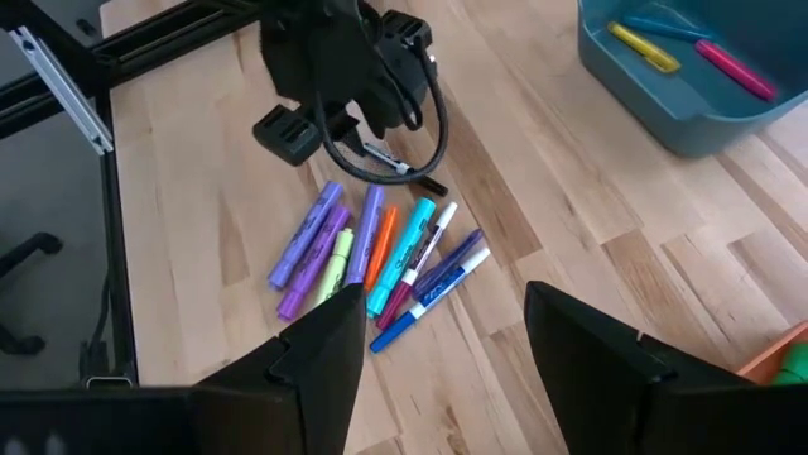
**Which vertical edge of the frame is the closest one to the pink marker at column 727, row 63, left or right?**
right

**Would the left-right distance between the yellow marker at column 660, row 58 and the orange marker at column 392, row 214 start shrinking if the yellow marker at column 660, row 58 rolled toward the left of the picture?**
yes

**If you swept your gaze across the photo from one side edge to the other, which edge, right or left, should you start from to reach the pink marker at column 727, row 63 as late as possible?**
left

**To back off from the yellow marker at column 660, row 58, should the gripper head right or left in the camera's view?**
left

